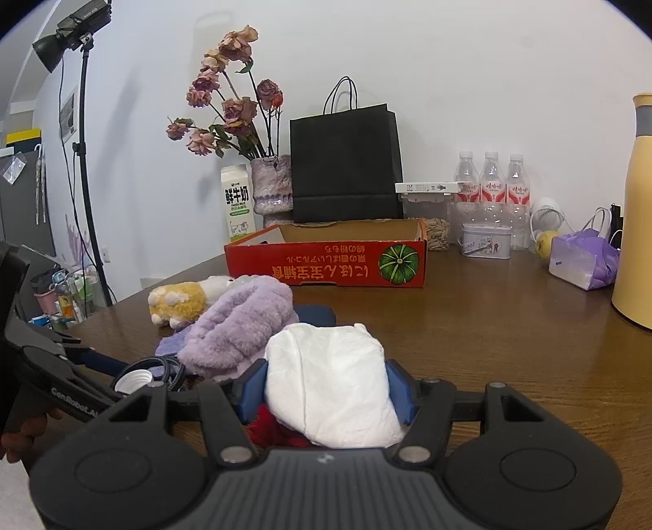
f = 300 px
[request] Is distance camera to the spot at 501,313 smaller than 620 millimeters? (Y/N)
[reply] Y
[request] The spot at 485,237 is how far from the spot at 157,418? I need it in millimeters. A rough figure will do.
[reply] 611
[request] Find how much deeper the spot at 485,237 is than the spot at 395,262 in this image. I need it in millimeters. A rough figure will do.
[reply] 115
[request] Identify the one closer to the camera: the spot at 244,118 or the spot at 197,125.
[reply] spot at 244,118
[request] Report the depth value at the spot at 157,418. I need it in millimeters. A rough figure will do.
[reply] 65
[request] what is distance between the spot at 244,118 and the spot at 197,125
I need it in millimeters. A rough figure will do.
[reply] 423
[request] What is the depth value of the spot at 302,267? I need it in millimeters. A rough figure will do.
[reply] 464
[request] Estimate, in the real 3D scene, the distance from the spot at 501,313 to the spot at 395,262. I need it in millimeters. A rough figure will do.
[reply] 165
